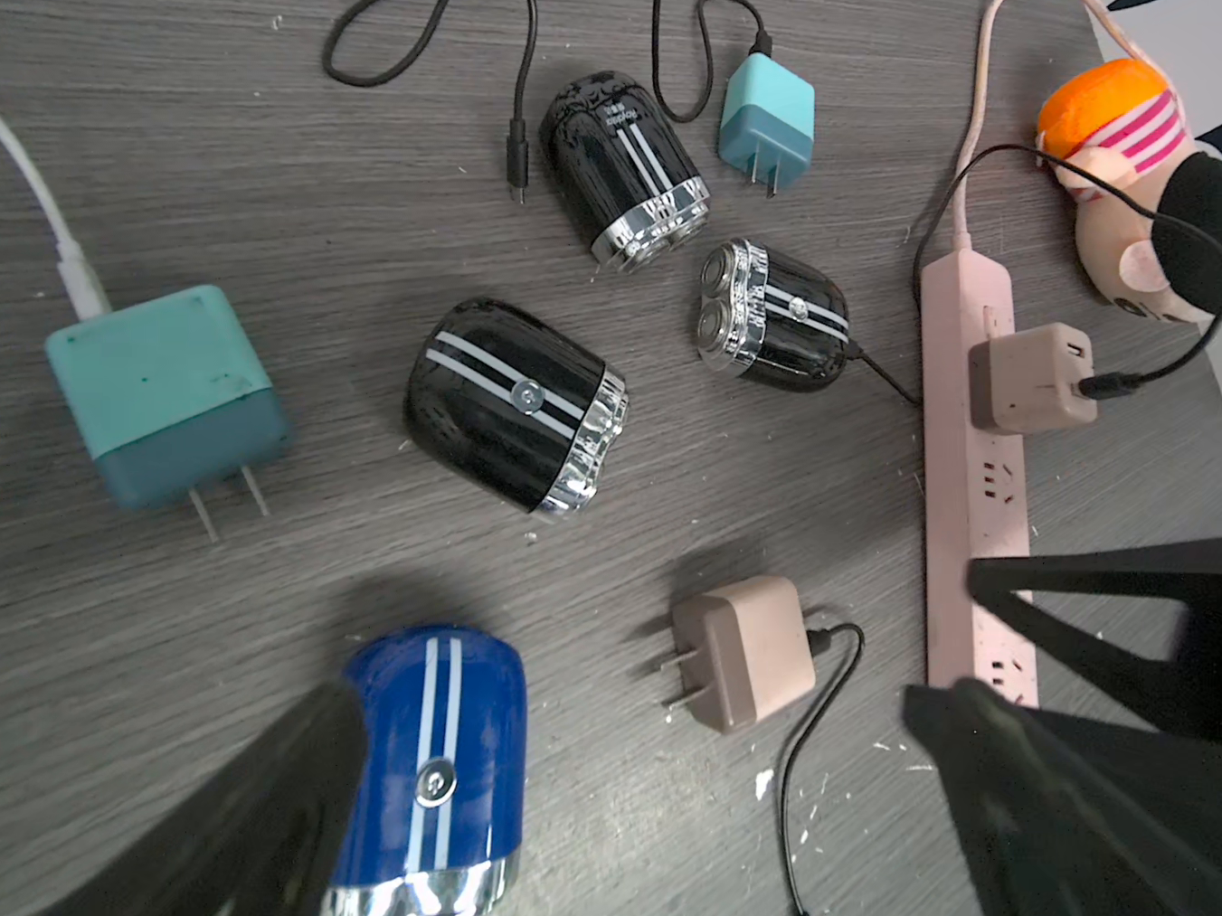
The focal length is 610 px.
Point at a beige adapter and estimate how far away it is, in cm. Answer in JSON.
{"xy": [1034, 377], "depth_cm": 27.7}
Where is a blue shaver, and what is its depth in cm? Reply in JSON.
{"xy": [438, 753], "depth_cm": 15.8}
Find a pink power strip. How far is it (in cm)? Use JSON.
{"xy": [966, 452], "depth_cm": 29.9}
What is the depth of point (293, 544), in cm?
18.4
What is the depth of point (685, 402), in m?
0.260
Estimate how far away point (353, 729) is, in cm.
8.8
